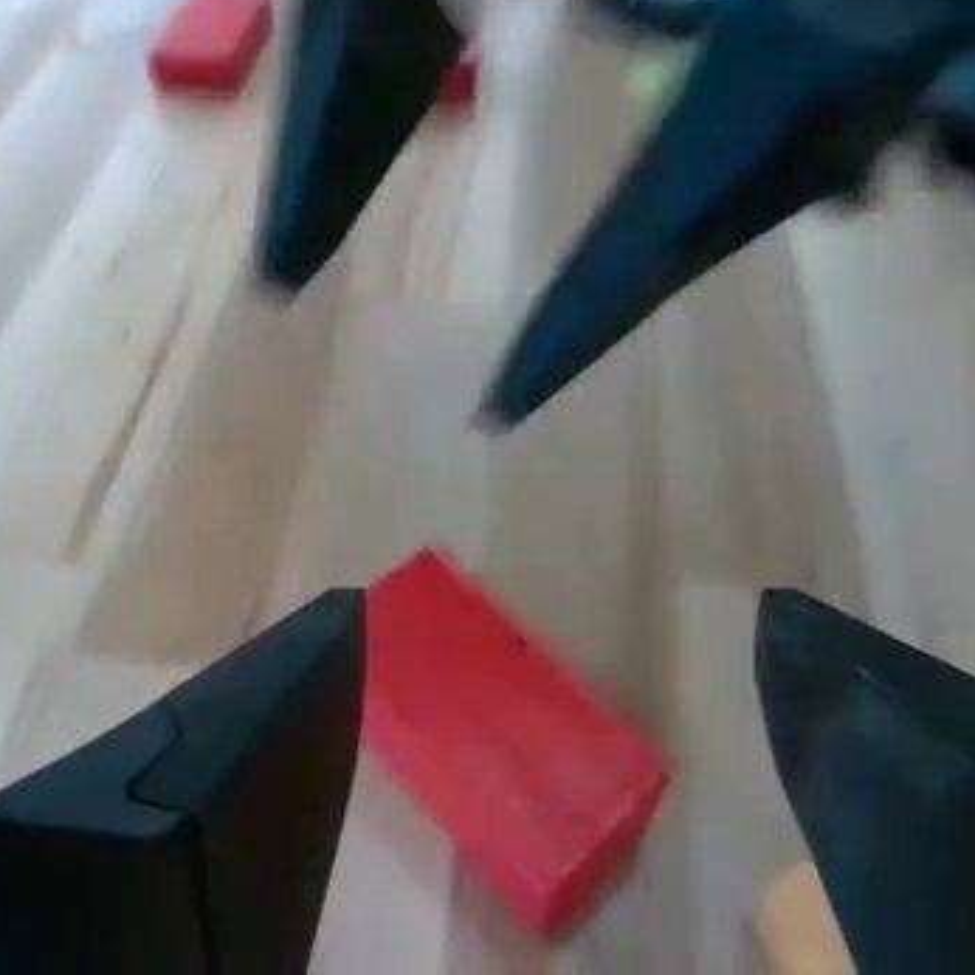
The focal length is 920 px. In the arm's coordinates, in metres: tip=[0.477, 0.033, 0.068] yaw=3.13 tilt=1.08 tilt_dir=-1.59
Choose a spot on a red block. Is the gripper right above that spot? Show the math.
Red block: pixel (528, 773)
Spot straight below the gripper: (550, 781)
Gap right in the image: about -0.003 m
Gap up in the image: about 0.001 m
Image right, in the arm's axes = (cos(yaw), sin(yaw)) = (cos(3.13), sin(3.13)) = (-1.000, 0.012)
Image up, in the arm's axes = (-sin(yaw), cos(yaw)) = (-0.012, -1.000)
Move = gap right * image right + gap up * image up = -0.003 * (-1.000, 0.012) + 0.001 * (-0.012, -1.000) = (0.003, -0.001) m
Goal = tip + move = (0.477, 0.033) + (0.003, -0.001) = (0.480, 0.032) m
Distance to move = sqrt(0.003^2 + (-0.001)^2) = 0.003 m
Lined up (within 0.02 m)? 0.003 < 0.02, so yes
